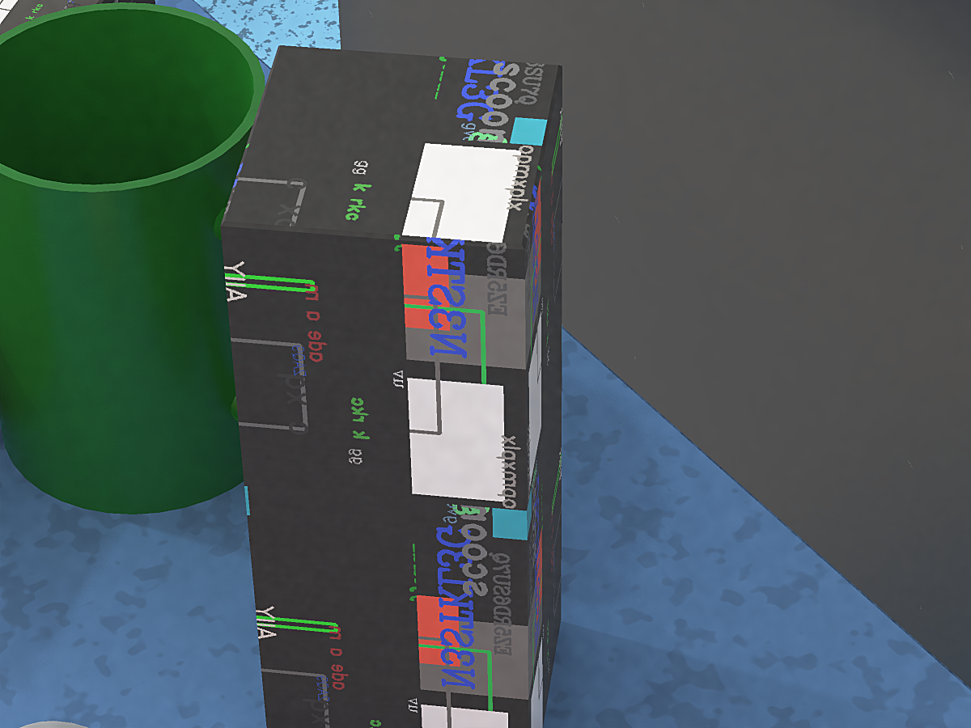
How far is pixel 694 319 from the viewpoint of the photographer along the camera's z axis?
107.7 cm

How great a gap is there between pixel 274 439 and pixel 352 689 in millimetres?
84

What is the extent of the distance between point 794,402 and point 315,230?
0.41 m

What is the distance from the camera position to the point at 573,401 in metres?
0.90

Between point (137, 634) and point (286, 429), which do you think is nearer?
point (286, 429)

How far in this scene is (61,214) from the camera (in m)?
0.80

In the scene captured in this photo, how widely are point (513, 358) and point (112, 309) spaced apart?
169 millimetres

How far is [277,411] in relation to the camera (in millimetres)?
703

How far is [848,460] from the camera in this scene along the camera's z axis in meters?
1.03

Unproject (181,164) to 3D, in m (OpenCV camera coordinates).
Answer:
(-0.086, -0.057, 0.882)

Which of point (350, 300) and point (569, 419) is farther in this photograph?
point (569, 419)

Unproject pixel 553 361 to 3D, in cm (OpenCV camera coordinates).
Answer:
(1.6, -0.1, 74.7)

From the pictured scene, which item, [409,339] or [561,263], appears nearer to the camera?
[409,339]

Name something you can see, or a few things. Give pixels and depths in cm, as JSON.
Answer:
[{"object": "box", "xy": [401, 387], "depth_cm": 69.3}]

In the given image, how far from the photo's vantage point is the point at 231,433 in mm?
860

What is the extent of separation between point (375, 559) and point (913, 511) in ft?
1.06

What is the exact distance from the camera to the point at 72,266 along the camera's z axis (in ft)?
2.65

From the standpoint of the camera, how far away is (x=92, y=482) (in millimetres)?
859
